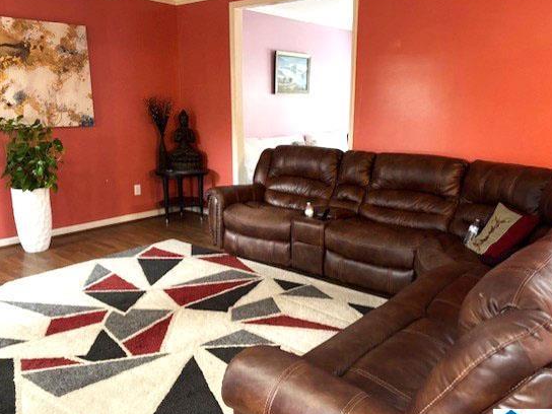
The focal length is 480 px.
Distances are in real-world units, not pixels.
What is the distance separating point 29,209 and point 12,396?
2.36m

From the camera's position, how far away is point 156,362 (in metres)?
2.52

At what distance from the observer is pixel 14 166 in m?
4.17

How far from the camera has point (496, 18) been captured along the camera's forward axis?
349cm

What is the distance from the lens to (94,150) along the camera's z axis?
511 cm

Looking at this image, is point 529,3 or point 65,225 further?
point 65,225

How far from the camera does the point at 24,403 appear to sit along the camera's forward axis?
7.20ft

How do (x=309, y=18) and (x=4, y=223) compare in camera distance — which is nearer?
(x=4, y=223)

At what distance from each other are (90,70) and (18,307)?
2.70 meters

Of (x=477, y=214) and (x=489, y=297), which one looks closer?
(x=489, y=297)

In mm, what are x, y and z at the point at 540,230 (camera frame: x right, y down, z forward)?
(1511, 136, 2699)

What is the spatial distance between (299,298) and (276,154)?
5.62 feet

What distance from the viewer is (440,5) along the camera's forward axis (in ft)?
12.2

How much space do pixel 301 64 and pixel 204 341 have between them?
4938mm

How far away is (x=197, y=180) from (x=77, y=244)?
66.3 inches

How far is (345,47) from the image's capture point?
7510mm

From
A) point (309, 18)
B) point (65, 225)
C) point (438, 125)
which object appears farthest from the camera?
point (309, 18)

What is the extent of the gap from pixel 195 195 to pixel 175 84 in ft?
4.41

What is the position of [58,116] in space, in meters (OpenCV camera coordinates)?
(-2.11, -0.88, 4.73)

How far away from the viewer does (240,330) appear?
2.86 metres

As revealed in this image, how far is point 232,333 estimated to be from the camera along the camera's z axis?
2821 mm

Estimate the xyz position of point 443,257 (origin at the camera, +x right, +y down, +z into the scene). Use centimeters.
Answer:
(104, 31, 295)

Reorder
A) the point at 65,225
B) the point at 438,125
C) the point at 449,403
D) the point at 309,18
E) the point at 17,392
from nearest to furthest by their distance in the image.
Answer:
the point at 449,403 < the point at 17,392 < the point at 438,125 < the point at 65,225 < the point at 309,18
